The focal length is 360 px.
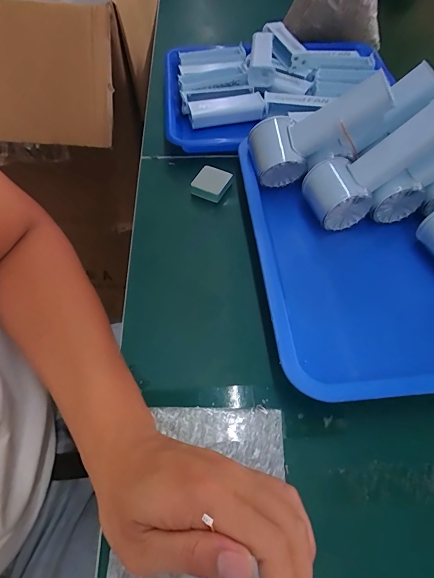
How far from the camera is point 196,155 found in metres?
0.463

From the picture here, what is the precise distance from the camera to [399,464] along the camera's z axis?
0.274 m

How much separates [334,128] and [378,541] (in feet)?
1.178

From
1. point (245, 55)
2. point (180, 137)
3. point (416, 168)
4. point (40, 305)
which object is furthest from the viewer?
point (245, 55)

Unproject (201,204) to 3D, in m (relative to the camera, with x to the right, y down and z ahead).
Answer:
(-0.018, -0.100, 0.423)

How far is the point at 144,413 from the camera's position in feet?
0.855

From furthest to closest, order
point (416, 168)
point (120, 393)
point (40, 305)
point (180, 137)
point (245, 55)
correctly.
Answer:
point (245, 55) → point (180, 137) → point (416, 168) → point (40, 305) → point (120, 393)

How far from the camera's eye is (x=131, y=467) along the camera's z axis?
0.215m

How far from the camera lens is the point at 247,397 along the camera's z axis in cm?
30.1

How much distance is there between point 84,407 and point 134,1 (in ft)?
2.349

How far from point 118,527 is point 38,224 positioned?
0.788 feet

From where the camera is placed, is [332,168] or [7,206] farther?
[332,168]

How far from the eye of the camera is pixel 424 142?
1.137ft

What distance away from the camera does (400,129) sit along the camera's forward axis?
1.153ft

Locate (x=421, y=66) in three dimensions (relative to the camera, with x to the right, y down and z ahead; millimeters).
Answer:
(199, -216, 348)

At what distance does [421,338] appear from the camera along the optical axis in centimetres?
40.4

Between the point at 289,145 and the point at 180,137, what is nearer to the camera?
the point at 289,145

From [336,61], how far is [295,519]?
1.919ft

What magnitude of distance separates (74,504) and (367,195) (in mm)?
443

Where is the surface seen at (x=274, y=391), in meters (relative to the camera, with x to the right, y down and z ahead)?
(0.049, 0.086, 0.302)

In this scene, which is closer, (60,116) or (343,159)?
(343,159)

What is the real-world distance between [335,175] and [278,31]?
32.8 centimetres

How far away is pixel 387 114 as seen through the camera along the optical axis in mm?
349
